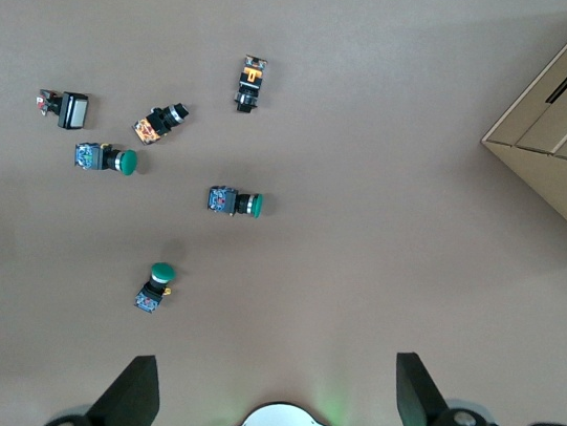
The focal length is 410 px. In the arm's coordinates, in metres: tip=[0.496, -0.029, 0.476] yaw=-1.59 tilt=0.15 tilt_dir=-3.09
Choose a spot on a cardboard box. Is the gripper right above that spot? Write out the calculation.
Cardboard box: at (566, 136)
Spot straight below the gripper: (290, 170)
Offset right in the picture ≈ 0.315 m
Offset up in the picture ≈ 0.062 m
Picture right, in the arm's axes = (cos(yaw), sin(yaw)) = (cos(-1.59), sin(-1.59)) = (-0.019, -1.000)
Picture up, in the arm's axes = (-sin(yaw), cos(yaw)) = (1.000, -0.019)
Move = offset right × picture right + offset up × picture up = 0.315 × (-0.019, -1.000) + 0.062 × (1.000, -0.019) = (0.056, -0.316) m
New position = tip + move = (0.496, -0.029) + (0.056, -0.316) = (0.552, -0.345) m
Distance to move = √(0.056² + (-0.316)²) = 0.321 m
Lined up (within 0.02 m)? 0.321 ≥ 0.02, so no
